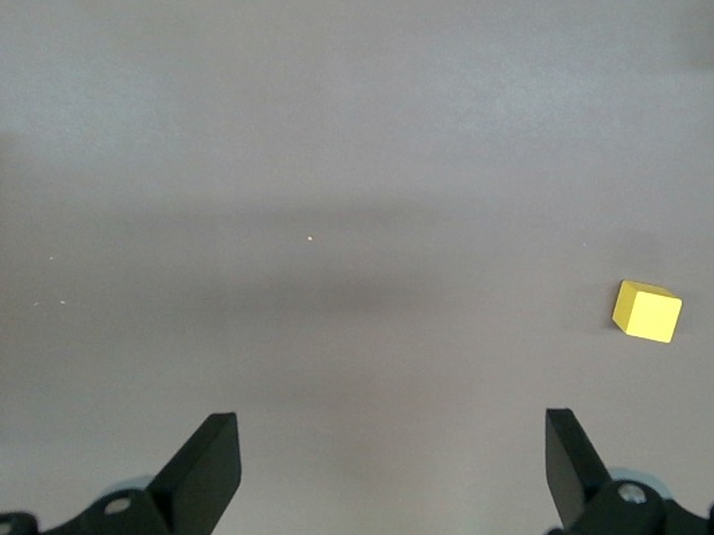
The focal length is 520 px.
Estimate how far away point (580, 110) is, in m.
0.564
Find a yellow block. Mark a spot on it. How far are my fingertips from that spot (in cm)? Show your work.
Where the fingertips would meet: pixel (392, 420), depth ≈ 16.4 cm
Yellow block: pixel (648, 309), depth ≈ 55.3 cm
Forward = object depth - fingertip depth = 55.3 - 16.4 = 38.9 cm
Right of the fingertips ≈ 24.7 cm
Down from the fingertips ≈ 2.5 cm
Distance = √(forward² + right² + down²) = √(38.9² + 24.7² + 2.5²) = 46.1 cm
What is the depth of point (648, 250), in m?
0.587
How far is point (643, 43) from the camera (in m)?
0.549
